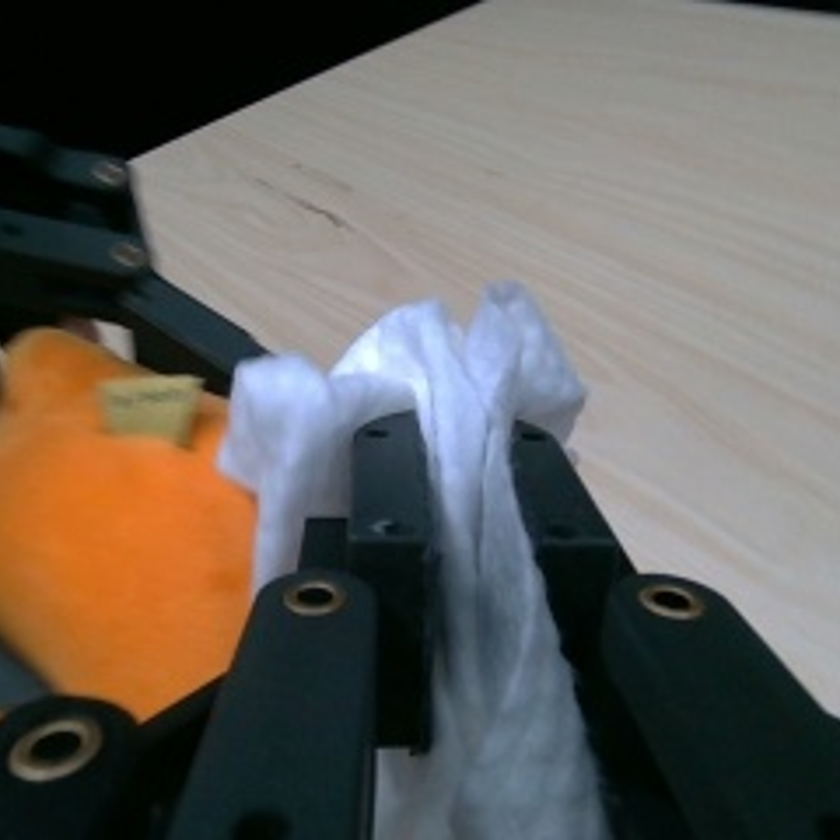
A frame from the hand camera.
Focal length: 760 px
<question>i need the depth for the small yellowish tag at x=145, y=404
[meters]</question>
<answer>0.110</answer>
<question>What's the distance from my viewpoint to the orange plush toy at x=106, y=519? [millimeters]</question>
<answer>106</answer>
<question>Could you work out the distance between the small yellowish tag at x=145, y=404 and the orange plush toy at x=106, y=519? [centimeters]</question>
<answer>1.7</answer>
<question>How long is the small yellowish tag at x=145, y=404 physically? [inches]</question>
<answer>0.5</answer>
